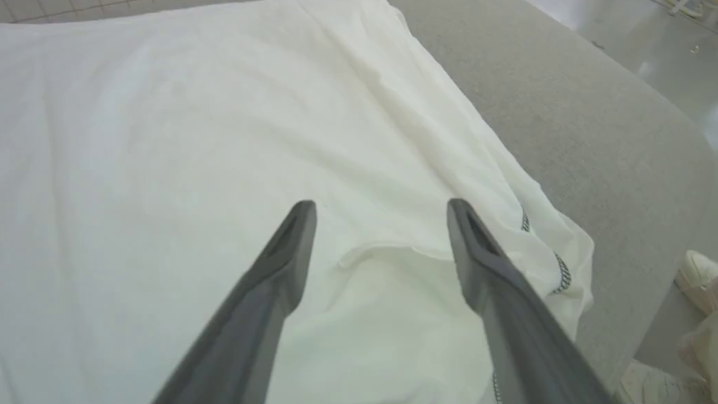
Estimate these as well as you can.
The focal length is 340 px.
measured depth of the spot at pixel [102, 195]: 18 centimeters
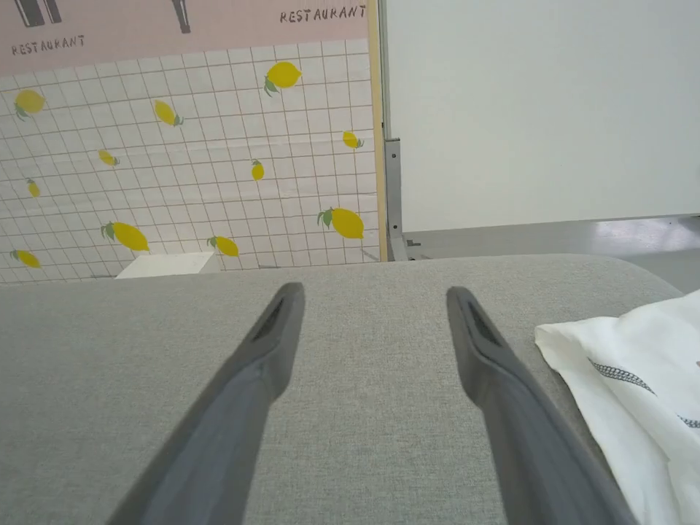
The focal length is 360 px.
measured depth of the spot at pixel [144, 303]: 39 centimeters
